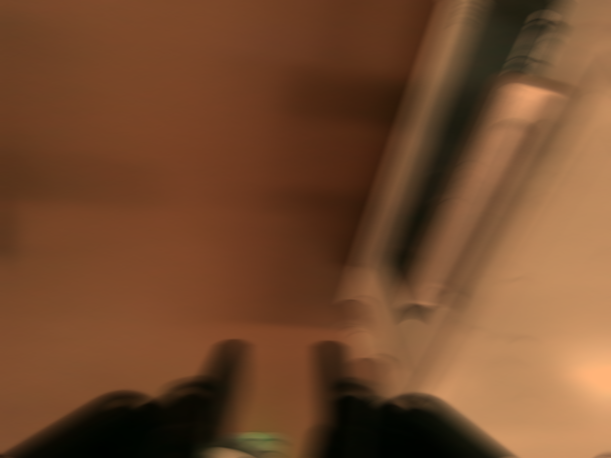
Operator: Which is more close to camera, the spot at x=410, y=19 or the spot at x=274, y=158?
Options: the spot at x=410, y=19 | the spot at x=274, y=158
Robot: the spot at x=410, y=19
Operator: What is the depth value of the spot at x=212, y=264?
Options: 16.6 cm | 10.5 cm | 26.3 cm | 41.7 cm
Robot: 41.7 cm
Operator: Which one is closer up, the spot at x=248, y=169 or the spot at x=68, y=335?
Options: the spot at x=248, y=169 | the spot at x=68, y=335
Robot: the spot at x=248, y=169
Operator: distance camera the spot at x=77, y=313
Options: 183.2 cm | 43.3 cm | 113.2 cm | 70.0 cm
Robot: 43.3 cm
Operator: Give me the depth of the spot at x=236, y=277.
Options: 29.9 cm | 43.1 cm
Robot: 43.1 cm
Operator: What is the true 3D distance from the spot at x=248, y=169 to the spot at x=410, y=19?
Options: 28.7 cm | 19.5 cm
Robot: 19.5 cm
